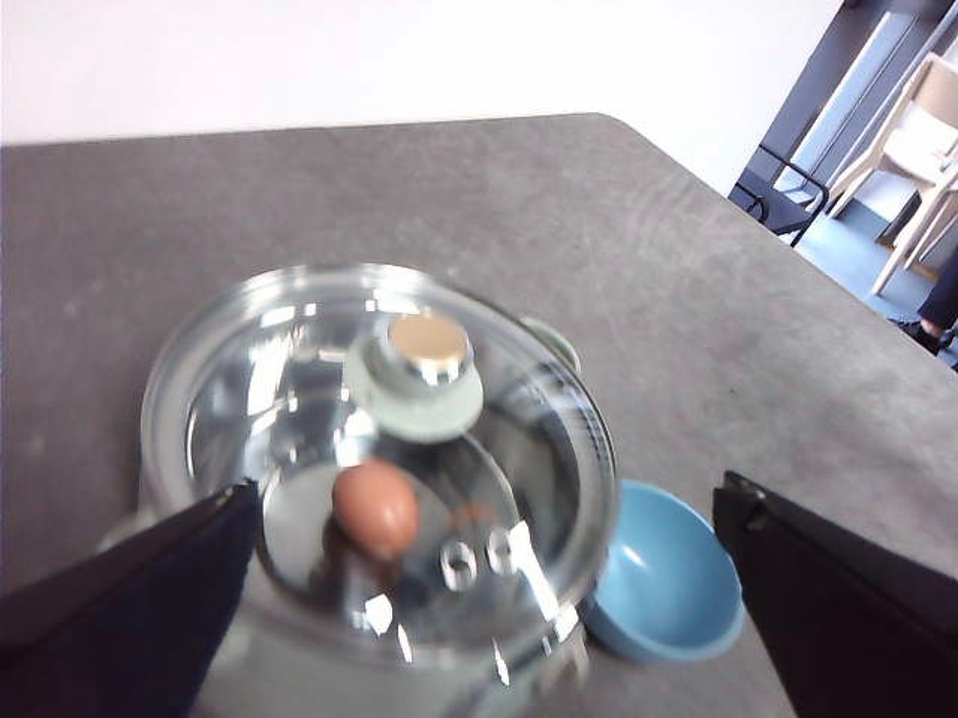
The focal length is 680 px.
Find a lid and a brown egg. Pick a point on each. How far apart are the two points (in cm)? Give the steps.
Lid: at (310, 374), depth ≈ 41.6 cm
Brown egg: at (374, 500), depth ≈ 37.7 cm
Difference across the image ≈ 8.3 cm
Depth difference = 41.6 − 37.7 = 3.9 cm
Total distance = √(difference across the image² + depth difference²) = √(8.3² + 3.9²) = 9.2 cm
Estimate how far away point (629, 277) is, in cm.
78.5
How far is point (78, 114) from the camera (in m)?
0.648
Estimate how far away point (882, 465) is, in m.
0.674
